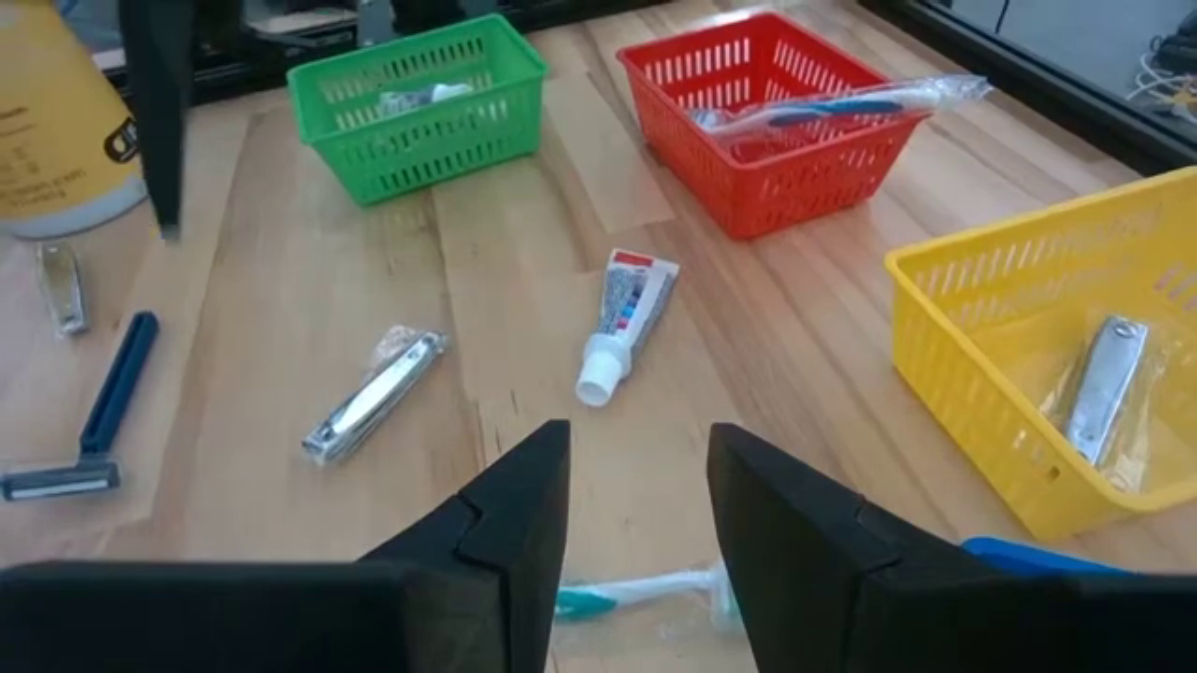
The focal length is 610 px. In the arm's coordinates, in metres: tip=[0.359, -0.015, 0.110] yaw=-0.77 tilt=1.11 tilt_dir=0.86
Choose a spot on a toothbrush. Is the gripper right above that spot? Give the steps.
Toothbrush: pixel (636, 597)
Going straight down, the gripper lands at: (668, 651)
Gap right in the image: about -0.010 m
Gap up in the image: about 0.016 m
Image right, in the arm's axes = (cos(yaw), sin(yaw)) = (cos(-0.77), sin(-0.77)) = (0.718, -0.696)
Image up, in the arm's axes = (-sin(yaw), cos(yaw)) = (0.696, 0.718)
Move = gap right * image right + gap up * image up = -0.010 * (0.718, -0.696) + 0.016 * (0.696, 0.718) = (0.004, 0.018) m
New position = tip + move = (0.359, -0.015) + (0.004, 0.018) = (0.363, 0.003) m
Length of the move = sqrt(0.004^2 + 0.018^2) = 0.018 m
Lined up (within 0.02 m)? 0.018 < 0.02, so yes
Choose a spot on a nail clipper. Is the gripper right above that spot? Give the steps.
Nail clipper: pixel (376, 397)
Going straight down, the gripper lands at: (668, 651)
Gap right in the image: about -0.121 m
Gap up in the image: about 0.104 m
Image right, in the arm's axes = (cos(yaw), sin(yaw)) = (cos(-0.77), sin(-0.77)) = (0.718, -0.696)
Image up, in the arm's axes = (-sin(yaw), cos(yaw)) = (0.696, 0.718)
Move = gap right * image right + gap up * image up = -0.121 * (0.718, -0.696) + 0.104 * (0.696, 0.718) = (-0.014, 0.159) m
New position = tip + move = (0.359, -0.015) + (-0.014, 0.159) = (0.345, 0.144) m
Length of the move = sqrt((-0.014)^2 + 0.159^2) = 0.160 m
Lined up (within 0.02 m)? 0.160 >= 0.02, so no
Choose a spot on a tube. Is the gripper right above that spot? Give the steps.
Tube: pixel (618, 324)
Going straight down, the gripper lands at: (668, 651)
Gap right in the image: about -0.011 m
Gap up in the image: about 0.130 m
Image right, in the arm's axes = (cos(yaw), sin(yaw)) = (cos(-0.77), sin(-0.77)) = (0.718, -0.696)
Image up, in the arm's axes = (-sin(yaw), cos(yaw)) = (0.696, 0.718)
Move = gap right * image right + gap up * image up = -0.011 * (0.718, -0.696) + 0.130 * (0.696, 0.718) = (0.083, 0.101) m
New position = tip + move = (0.359, -0.015) + (0.083, 0.101) = (0.442, 0.086) m
Length of the move = sqrt(0.083^2 + 0.101^2) = 0.131 m
Lined up (within 0.02 m)? 0.131 >= 0.02, so no
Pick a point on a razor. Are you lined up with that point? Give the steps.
Razor: pixel (103, 400)
Going straight down, the gripper lands at: (668, 651)
Gap right in the image: about -0.259 m
Gap up in the image: about 0.113 m
Image right, in the arm's axes = (cos(yaw), sin(yaw)) = (cos(-0.77), sin(-0.77)) = (0.718, -0.696)
Image up, in the arm's axes = (-sin(yaw), cos(yaw)) = (0.696, 0.718)
Move = gap right * image right + gap up * image up = -0.259 * (0.718, -0.696) + 0.113 * (0.696, 0.718) = (-0.107, 0.261) m
New position = tip + move = (0.359, -0.015) + (-0.107, 0.261) = (0.252, 0.246) m
Length of the move = sqrt((-0.107)^2 + 0.261^2) = 0.282 m
Lined up (within 0.02 m)? 0.282 >= 0.02, so no
